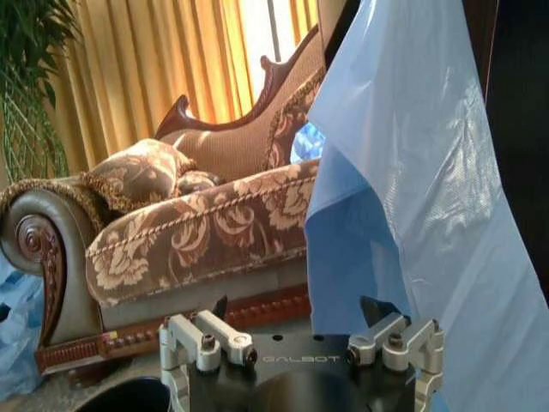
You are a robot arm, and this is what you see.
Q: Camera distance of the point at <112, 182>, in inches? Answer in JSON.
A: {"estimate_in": 42.0}
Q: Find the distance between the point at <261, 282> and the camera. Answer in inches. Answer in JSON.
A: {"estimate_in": 39.4}
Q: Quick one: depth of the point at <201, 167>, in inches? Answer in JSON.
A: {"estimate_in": 69.0}
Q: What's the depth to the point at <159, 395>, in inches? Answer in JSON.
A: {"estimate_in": 21.4}
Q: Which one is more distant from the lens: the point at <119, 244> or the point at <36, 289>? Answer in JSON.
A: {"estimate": "point at <36, 289>"}
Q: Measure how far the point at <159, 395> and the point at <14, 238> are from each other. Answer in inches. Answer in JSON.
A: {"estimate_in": 33.2}
